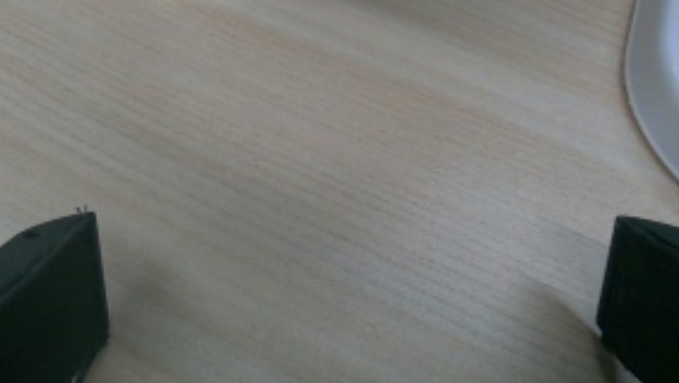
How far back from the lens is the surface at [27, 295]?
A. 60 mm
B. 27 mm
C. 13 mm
A. 60 mm

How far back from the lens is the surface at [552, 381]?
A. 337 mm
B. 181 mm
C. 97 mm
C. 97 mm

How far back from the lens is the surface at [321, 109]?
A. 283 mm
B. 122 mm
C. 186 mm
B. 122 mm

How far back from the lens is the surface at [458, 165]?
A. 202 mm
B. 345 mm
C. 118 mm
C. 118 mm

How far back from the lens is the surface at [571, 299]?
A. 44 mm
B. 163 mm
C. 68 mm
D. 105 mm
D. 105 mm

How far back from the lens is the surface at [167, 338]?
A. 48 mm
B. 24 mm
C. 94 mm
C. 94 mm

